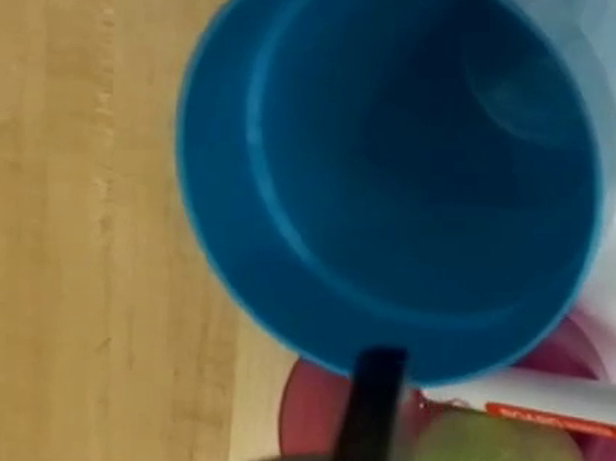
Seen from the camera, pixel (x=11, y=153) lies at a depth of 0.426 metres.
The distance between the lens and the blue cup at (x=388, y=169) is 0.297 metres.
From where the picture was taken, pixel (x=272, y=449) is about 0.426 metres away.
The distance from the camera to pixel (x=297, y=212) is 0.258 metres.
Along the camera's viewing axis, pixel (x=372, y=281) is 0.261 metres out.
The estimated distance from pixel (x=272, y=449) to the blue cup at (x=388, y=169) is 0.169 metres.
